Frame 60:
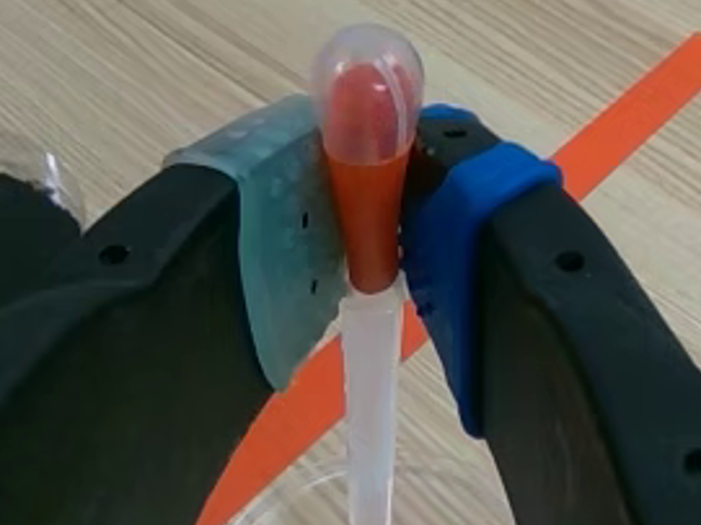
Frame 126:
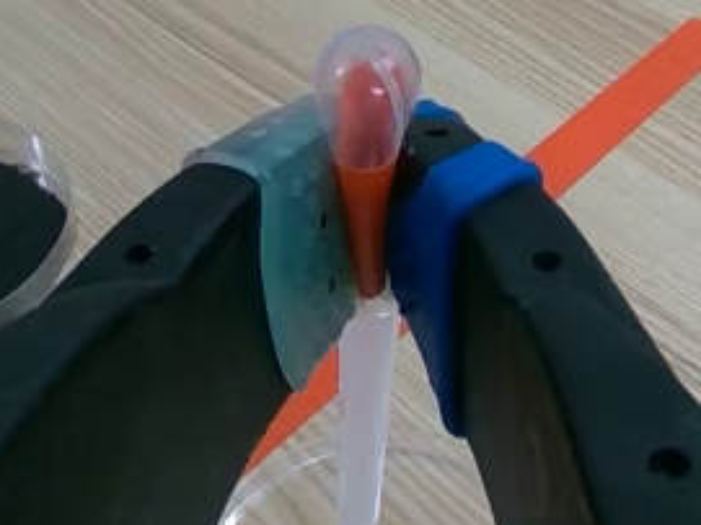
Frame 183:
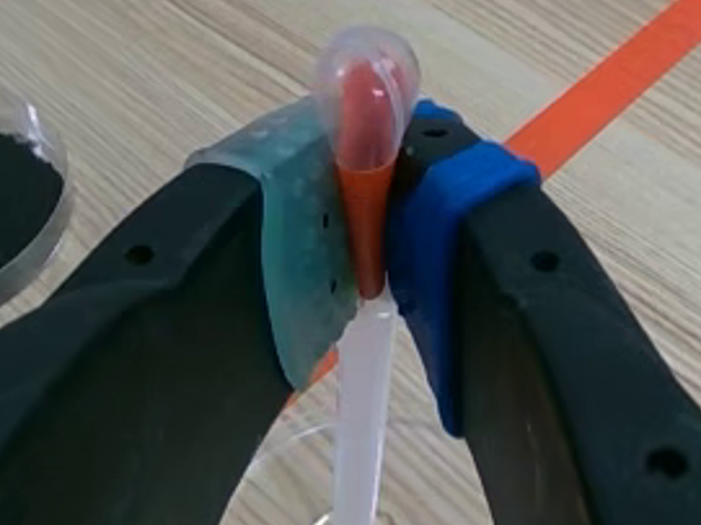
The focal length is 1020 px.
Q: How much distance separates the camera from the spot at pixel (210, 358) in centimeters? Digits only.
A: 9.7
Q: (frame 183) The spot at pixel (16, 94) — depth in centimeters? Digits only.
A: 34.3
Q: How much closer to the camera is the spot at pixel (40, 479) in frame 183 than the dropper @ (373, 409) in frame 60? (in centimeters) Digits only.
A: 8.1
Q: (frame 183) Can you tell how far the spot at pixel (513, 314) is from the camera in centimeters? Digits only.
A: 8.3
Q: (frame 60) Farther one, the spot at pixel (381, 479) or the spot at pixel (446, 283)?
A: spot at pixel (381, 479)
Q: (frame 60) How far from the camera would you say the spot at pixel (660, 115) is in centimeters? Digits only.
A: 36.6
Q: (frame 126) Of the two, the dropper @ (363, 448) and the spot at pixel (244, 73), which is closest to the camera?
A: dropper @ (363, 448)
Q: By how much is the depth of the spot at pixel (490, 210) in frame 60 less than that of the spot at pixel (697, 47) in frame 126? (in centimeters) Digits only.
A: 29.0
